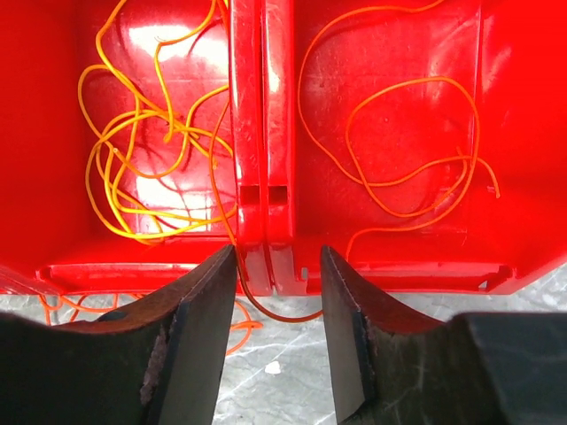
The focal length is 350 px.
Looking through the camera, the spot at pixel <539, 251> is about 0.15 metres away.
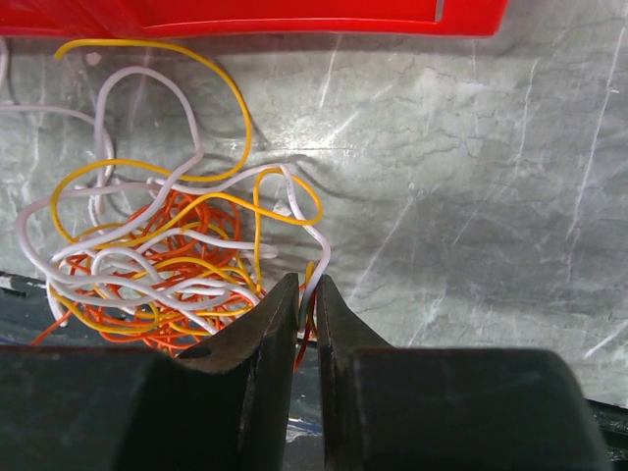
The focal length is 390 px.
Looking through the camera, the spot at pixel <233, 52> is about 0.15 metres away.
